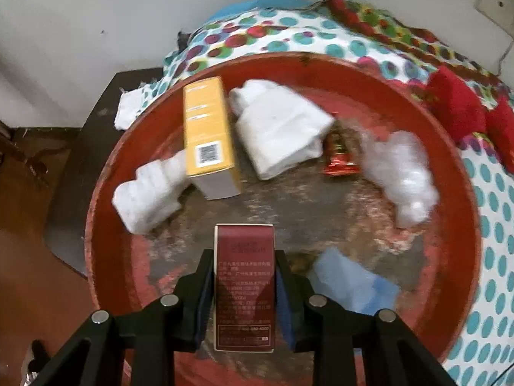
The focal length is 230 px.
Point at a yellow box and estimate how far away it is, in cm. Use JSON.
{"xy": [208, 136], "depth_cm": 15.3}
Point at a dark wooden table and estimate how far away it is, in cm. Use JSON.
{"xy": [68, 167], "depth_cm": 43.0}
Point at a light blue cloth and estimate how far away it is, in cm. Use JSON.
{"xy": [354, 282], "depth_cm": 12.1}
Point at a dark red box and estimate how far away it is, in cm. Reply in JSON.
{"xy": [244, 280], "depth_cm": 9.9}
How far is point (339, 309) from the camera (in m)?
0.07
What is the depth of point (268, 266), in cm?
10.1
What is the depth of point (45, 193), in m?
1.01
